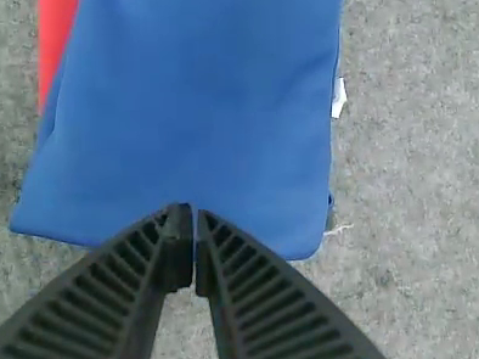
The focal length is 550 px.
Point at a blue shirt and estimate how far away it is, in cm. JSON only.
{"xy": [195, 83], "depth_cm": 27.2}
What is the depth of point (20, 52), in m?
0.311
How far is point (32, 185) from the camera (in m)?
0.258
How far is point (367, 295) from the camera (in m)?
0.355
